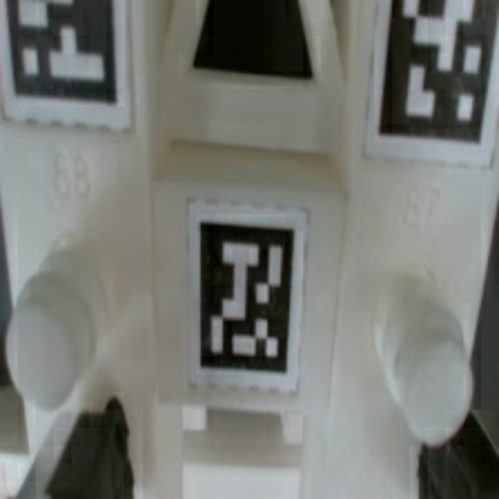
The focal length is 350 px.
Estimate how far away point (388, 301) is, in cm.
6.7
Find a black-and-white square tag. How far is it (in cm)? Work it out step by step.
Location: (246, 261)
Edge pixels: (191, 293), (300, 300)
Size in pixels = sqrt((300 - 191)^2 + (300 - 293)^2) = 109 px
Actual size: about 2.4 cm
Depth = focal length * actual size / size in pixels = 350 * 2.4 / 109 = 7.7 cm
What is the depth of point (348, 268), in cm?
6.8
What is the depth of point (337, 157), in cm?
7.8
